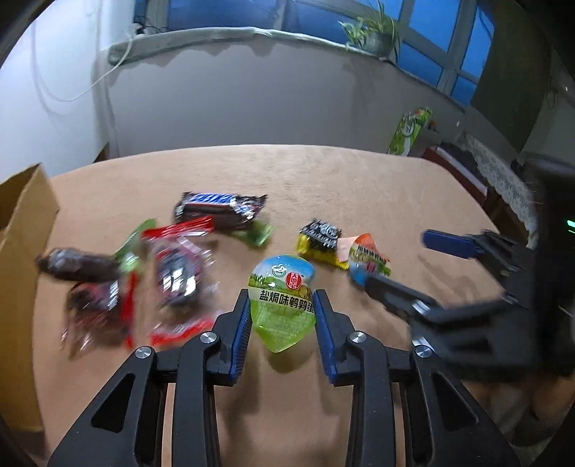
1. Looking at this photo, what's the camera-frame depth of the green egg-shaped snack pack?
Around 107 mm.
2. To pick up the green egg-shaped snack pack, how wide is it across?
Approximately 31 mm.
